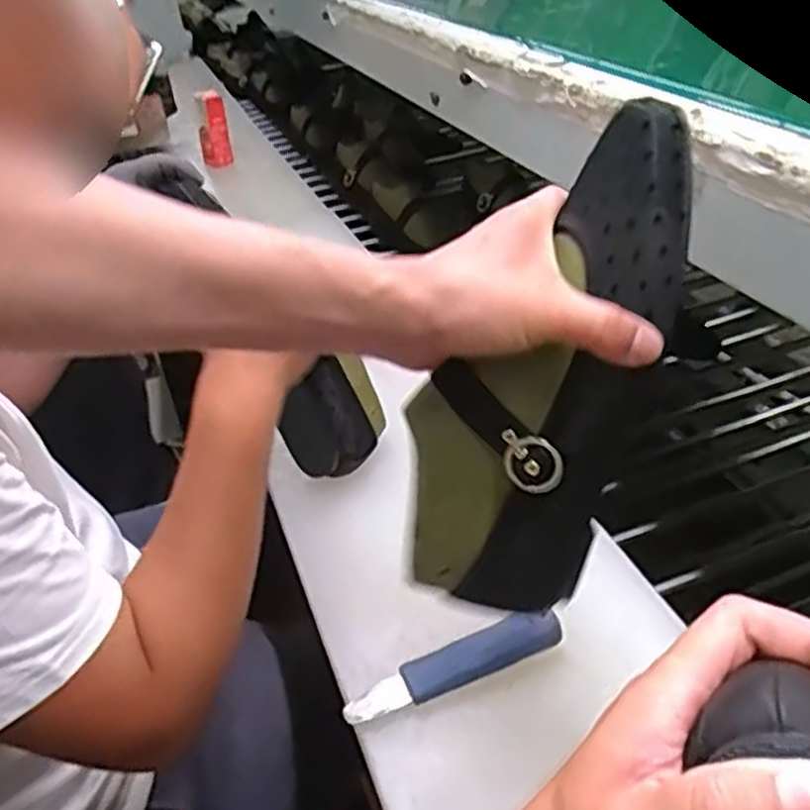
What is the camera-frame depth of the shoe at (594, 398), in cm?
39.6
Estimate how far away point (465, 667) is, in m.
0.526
